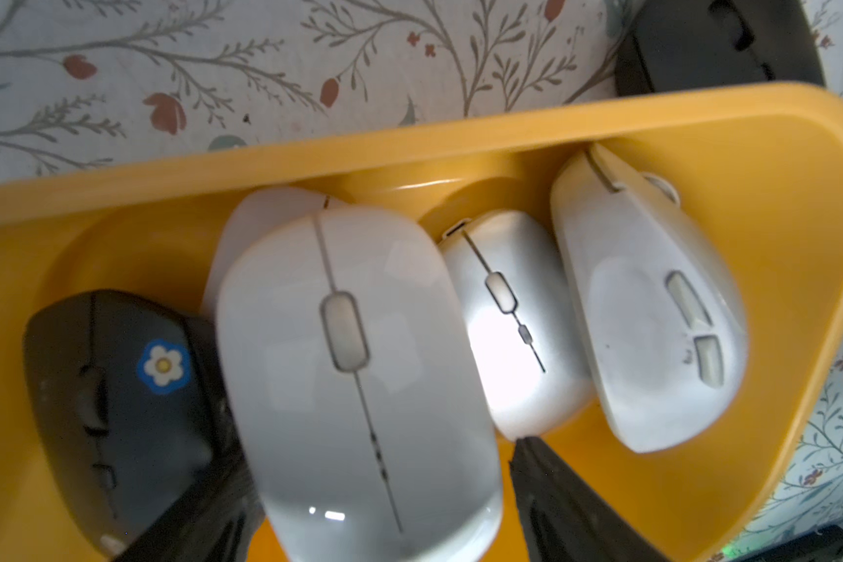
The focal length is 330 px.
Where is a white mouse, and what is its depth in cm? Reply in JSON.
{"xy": [656, 297], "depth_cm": 8.7}
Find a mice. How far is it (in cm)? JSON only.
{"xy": [499, 250], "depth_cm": 11.8}
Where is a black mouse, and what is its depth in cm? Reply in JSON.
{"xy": [719, 29], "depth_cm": 10.6}
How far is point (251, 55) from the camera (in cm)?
10.4
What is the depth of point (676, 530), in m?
0.123
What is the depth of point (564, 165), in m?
0.112
